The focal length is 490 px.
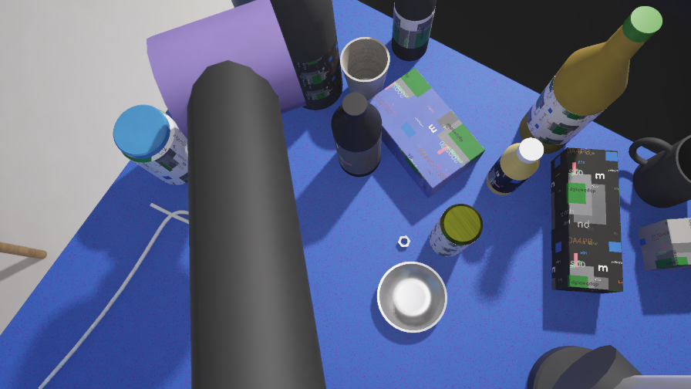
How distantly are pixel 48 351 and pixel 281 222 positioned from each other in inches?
23.43

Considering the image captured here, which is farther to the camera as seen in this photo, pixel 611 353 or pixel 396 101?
pixel 396 101

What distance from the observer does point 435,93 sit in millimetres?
735

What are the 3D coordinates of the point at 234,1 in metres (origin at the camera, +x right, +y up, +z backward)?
(-0.164, 0.283, -0.721)

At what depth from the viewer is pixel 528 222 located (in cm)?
74.3

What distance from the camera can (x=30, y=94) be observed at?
64.99 inches

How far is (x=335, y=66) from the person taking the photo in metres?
0.711

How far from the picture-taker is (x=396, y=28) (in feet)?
2.457

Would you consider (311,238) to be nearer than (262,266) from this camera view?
No

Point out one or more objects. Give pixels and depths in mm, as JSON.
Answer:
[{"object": "cup", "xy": [365, 65], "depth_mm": 778}, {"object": "bottle", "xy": [357, 135], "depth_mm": 622}, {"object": "mug", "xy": [663, 173], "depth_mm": 670}]

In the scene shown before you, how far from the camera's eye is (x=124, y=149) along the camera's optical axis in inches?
25.69

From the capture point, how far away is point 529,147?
619 millimetres

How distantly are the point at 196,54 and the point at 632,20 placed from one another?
420 mm

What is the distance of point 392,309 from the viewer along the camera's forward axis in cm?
71.7

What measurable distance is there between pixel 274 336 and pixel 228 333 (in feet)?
0.089

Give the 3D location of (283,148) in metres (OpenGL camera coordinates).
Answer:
(-0.052, 0.038, -0.409)

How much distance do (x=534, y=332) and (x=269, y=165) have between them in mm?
515

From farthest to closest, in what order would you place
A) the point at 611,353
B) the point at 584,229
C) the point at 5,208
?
the point at 5,208, the point at 584,229, the point at 611,353
